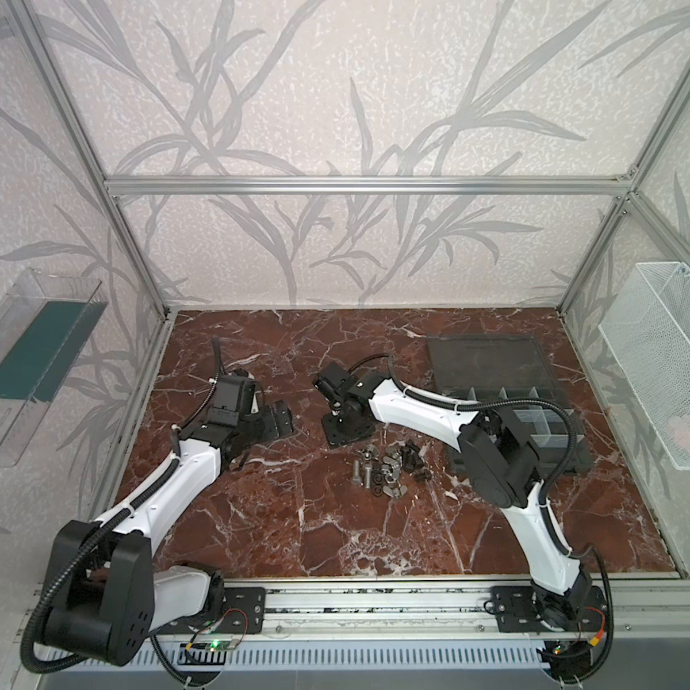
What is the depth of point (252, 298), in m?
1.26
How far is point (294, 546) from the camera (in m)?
0.83
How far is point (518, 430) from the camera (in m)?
0.58
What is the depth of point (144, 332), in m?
1.20
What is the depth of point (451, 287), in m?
1.23
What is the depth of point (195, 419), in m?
0.68
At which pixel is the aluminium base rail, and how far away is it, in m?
(309, 602), 0.775 m
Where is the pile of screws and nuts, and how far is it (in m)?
(386, 471), 0.912 m
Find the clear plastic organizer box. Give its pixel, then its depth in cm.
(479, 369), 110.4 cm
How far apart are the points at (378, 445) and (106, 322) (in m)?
0.71
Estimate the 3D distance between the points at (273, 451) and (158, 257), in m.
0.61
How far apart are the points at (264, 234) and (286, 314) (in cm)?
24.3
